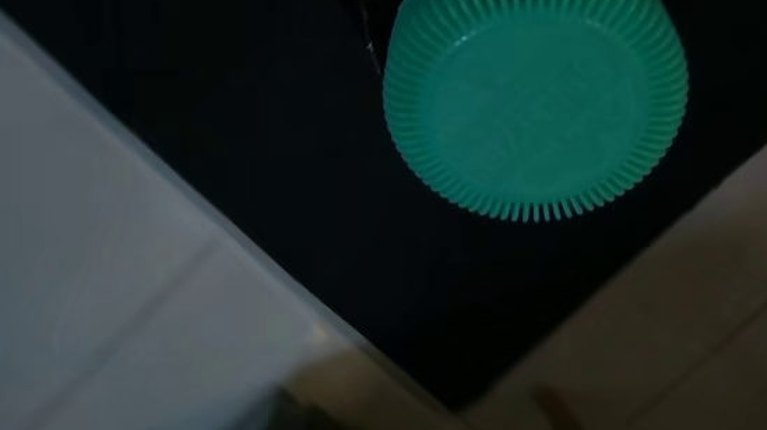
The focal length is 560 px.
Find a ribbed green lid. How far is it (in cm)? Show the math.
Location: (535, 71)
Endpoints: (386, 71), (685, 71)
Apparent size = 685 - 386 = 299 px
True size ≈ 3.6 cm
Depth = focal length · true size / apparent size = 560 · 3.6 / 299 = 6.7 cm
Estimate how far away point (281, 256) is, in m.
0.660
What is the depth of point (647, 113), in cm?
6.7
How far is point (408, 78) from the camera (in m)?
0.067
